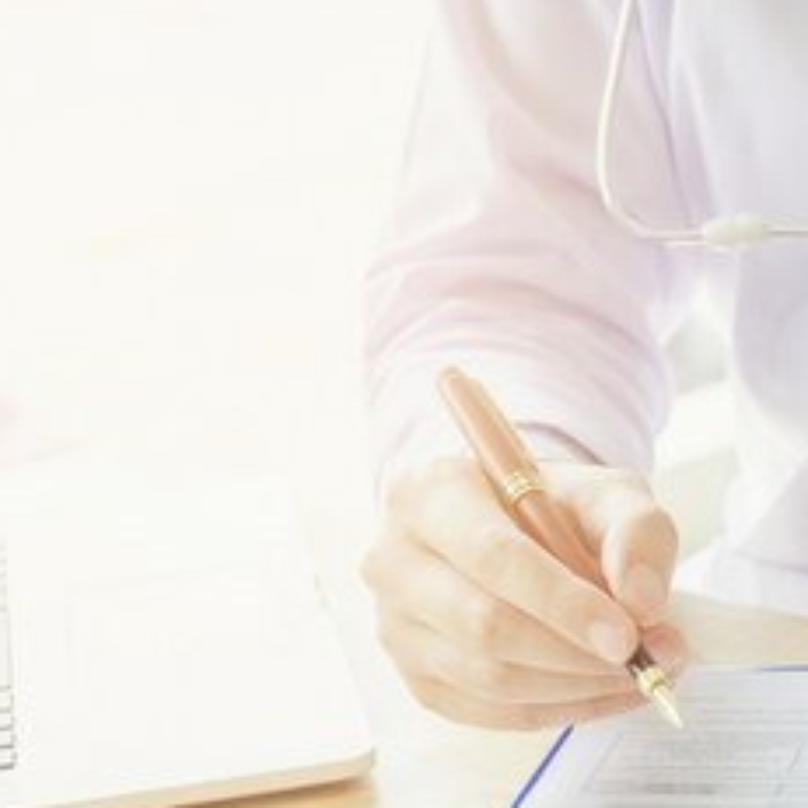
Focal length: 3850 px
Edge to edge, the pen at pixel (540, 508) spans 0.01m.
